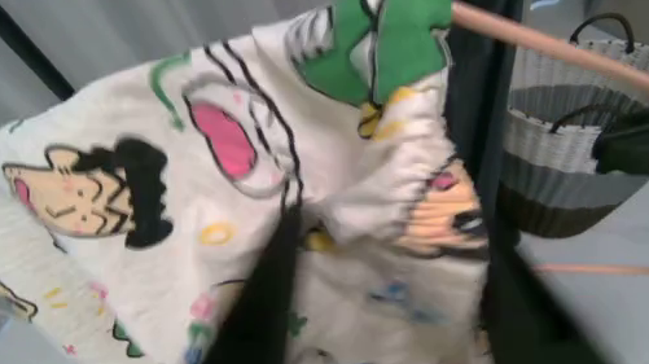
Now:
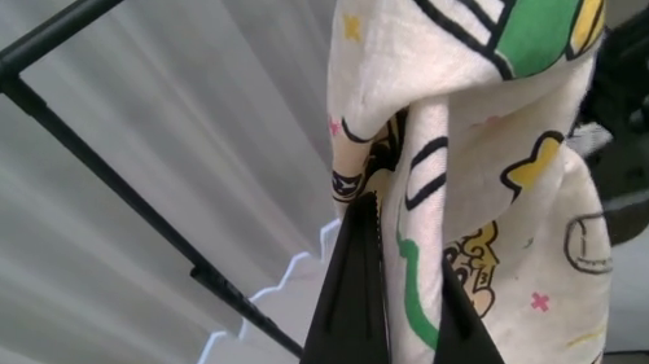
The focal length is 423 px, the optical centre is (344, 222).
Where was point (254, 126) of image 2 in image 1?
[233, 19]
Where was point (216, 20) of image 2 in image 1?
out of view
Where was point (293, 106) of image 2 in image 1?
[281, 7]
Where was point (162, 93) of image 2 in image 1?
out of view
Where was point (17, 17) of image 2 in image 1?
out of view
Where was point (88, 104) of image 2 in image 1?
out of view
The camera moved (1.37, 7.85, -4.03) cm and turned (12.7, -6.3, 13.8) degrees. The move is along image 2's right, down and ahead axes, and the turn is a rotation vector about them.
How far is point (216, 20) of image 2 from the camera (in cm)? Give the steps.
In image 1: out of view, so can't triangulate
Depth by eye ≈ 109.3 cm
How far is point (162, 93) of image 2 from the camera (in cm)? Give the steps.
In image 1: out of view, so can't triangulate
Depth by eye ≈ 109.7 cm
